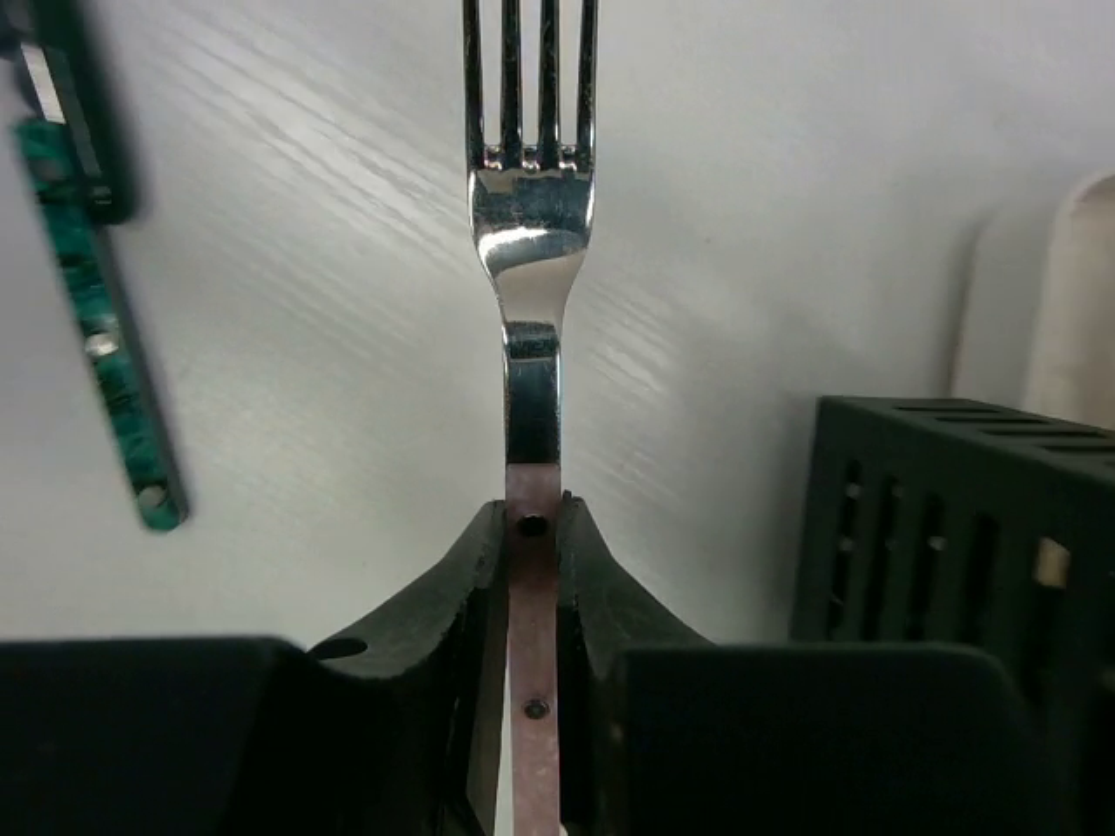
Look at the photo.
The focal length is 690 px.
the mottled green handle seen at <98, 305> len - 114 mm
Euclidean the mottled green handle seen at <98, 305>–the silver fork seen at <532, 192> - 133 mm
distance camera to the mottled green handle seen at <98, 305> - 186 mm
